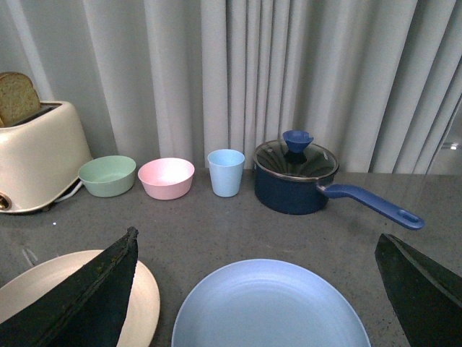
> Which way should the camera pan to bring the long handle to the centre of the view, left or right?
right
> Would turning the camera left swing it away from or toward the long handle?
away from
